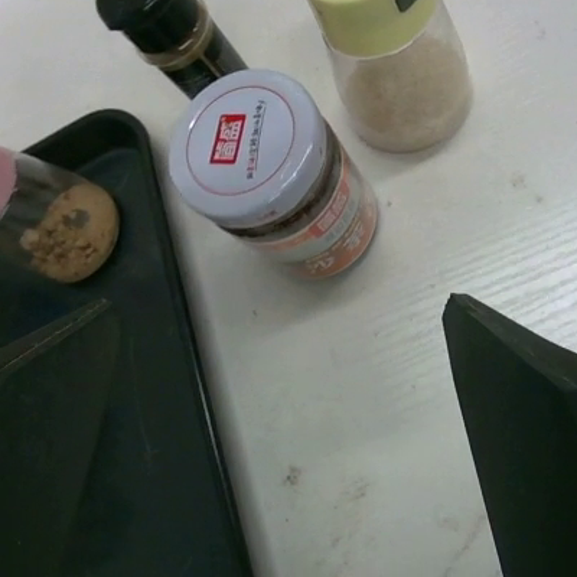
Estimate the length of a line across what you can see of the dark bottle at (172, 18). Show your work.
True span ≈ 3.6 cm
Edge pixels: (136, 45), (199, 0)
Span in pixels = sqrt((199 - 136)^2 + (45 - 0)^2) = 77 px
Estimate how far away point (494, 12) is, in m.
0.297
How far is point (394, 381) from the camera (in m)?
0.257
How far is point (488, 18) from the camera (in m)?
0.297
